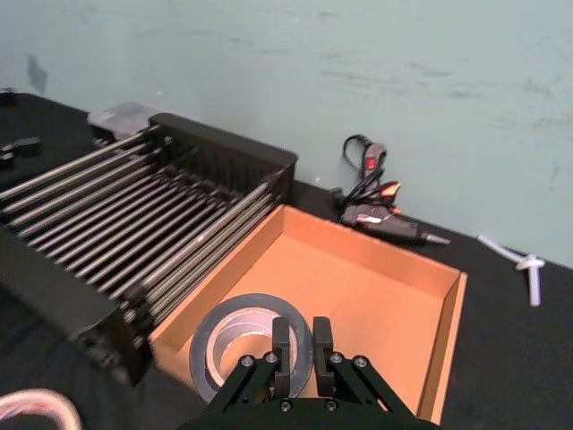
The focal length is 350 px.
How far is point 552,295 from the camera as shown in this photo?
1.192 ft

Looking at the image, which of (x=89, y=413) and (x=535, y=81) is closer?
(x=89, y=413)

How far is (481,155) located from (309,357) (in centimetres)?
31.2

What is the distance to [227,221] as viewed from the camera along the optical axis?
31.7 cm

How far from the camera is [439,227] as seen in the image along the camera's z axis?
445 millimetres

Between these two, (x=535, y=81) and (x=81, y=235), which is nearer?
(x=535, y=81)

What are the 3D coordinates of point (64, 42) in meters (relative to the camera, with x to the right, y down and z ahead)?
(-0.401, -0.317, 0.623)

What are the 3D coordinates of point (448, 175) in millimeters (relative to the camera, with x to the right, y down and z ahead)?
(185, -52, 405)

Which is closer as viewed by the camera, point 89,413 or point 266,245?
point 89,413

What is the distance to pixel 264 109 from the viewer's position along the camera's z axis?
485 millimetres

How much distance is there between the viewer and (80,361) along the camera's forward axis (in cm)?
28.2

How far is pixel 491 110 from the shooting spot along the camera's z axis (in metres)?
0.349

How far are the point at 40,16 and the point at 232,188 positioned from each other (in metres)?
0.518

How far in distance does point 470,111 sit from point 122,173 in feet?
1.331

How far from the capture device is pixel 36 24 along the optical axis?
2.082 ft

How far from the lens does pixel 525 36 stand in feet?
1.003

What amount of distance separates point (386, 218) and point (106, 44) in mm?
527

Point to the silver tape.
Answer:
(243, 350)
